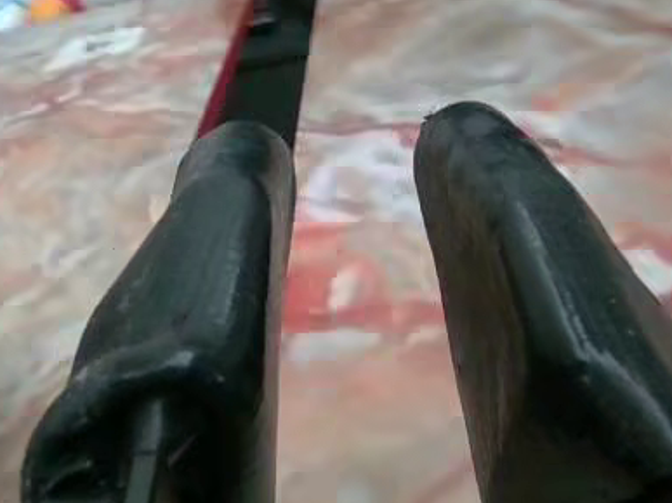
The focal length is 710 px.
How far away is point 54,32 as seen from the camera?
0.83 metres

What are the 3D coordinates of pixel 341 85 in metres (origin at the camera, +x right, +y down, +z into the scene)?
(0.003, -0.110, 0.461)

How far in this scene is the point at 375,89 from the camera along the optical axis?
44.3cm

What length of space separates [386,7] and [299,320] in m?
0.39

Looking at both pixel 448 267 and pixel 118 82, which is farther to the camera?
pixel 118 82

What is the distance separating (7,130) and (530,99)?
0.42m

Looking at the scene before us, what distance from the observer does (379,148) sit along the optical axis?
37.6cm

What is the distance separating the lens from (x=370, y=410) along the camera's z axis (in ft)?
0.76

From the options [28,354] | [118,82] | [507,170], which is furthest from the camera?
[118,82]

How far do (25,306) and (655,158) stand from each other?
1.001 feet

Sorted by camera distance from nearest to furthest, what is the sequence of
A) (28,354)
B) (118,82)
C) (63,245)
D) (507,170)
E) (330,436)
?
(507,170) < (330,436) < (28,354) < (63,245) < (118,82)

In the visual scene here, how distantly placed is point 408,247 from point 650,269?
0.310 ft

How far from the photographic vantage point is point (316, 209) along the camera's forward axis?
340 mm

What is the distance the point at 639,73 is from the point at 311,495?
29.7 centimetres

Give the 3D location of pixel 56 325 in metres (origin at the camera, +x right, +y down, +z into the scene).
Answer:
(-0.129, 0.034, 0.325)

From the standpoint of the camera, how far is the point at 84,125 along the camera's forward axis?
0.54 metres

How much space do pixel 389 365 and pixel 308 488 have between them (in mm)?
53

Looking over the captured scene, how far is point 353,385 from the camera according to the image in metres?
0.24

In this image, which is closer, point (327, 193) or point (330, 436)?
point (330, 436)

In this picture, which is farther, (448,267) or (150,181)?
(150,181)

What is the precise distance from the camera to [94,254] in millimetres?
371

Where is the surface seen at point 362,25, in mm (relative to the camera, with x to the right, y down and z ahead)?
(21, -184, 559)

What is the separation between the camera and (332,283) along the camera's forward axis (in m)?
0.29
